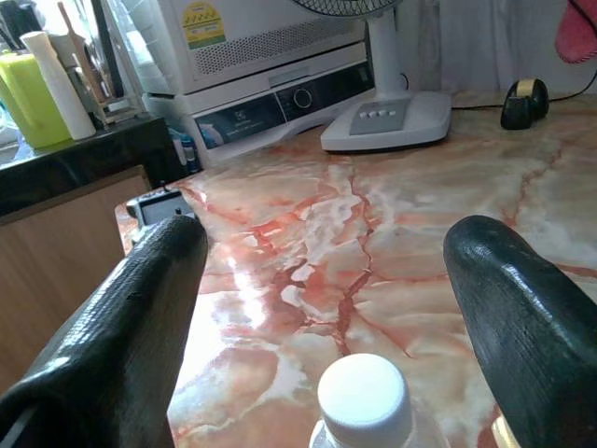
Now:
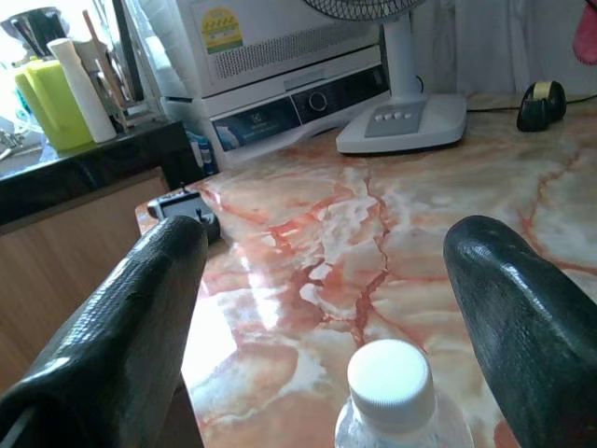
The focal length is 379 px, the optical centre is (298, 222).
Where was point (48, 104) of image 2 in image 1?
[23, 99]
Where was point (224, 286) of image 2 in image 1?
[203, 288]
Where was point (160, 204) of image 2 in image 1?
[140, 204]
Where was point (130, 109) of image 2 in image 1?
[110, 106]
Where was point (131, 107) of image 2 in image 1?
[111, 104]
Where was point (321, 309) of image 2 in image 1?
[303, 312]
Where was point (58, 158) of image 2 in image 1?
[35, 155]
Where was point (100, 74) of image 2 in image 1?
[78, 69]
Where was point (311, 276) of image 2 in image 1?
[293, 278]
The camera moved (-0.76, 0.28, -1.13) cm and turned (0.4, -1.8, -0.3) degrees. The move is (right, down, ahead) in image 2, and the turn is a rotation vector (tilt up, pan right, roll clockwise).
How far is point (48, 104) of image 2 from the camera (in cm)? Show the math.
In image 1: (23, 99)
Lens distortion: small
With the camera's turn undone = (23, 99) rotated by (-0.4, 1.8, 0.3) degrees = (42, 103)
Parallax in x = 42 - 48 = -6 px, too small to triangulate
Depth by eye ≈ 92.4 cm
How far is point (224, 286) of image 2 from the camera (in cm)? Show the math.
In image 1: (203, 288)
Lens distortion: small
With the camera's turn undone = (203, 288) rotated by (-0.4, 1.8, 0.3) degrees = (215, 290)
Parallax in x = 215 - 224 = -9 px, too small to triangulate
Depth by eye ≈ 45.7 cm
